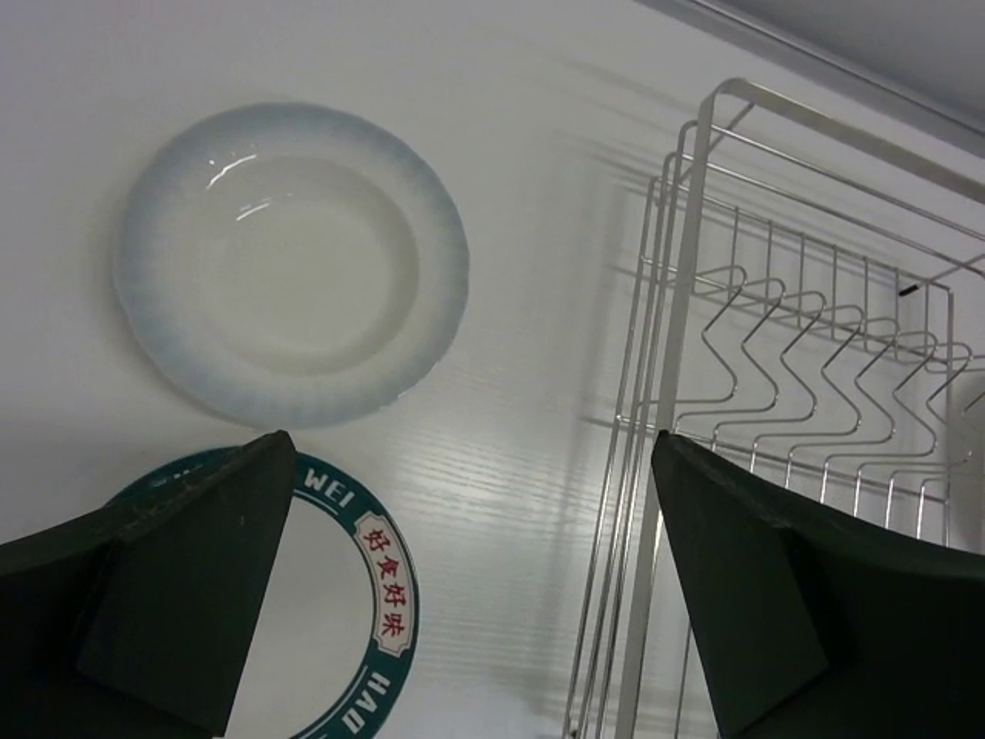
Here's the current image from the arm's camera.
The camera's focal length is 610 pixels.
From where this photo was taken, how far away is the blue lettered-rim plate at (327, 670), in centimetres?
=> 31.2 centimetres
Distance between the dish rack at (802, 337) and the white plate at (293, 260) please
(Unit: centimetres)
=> 36.4 centimetres
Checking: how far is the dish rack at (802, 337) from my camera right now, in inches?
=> 17.8 inches
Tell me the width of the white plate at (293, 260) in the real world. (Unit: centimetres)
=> 18.0 centimetres
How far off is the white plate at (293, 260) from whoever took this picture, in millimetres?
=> 343 millimetres
